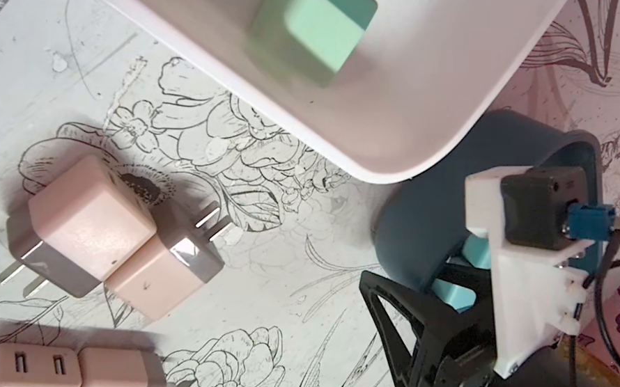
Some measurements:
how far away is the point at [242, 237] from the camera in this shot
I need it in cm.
Its depth is about 27.7 cm.

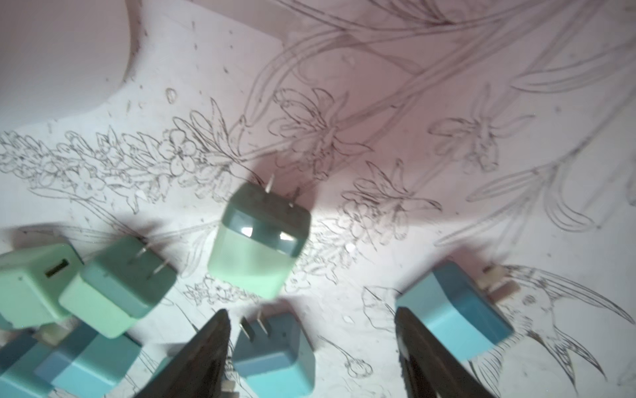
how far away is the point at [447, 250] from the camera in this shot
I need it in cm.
Its depth is about 13.3 cm.

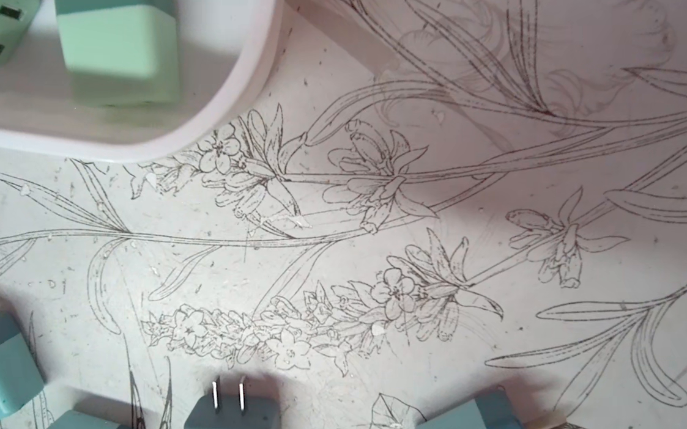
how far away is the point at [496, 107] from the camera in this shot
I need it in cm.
Its depth is about 17.9 cm.

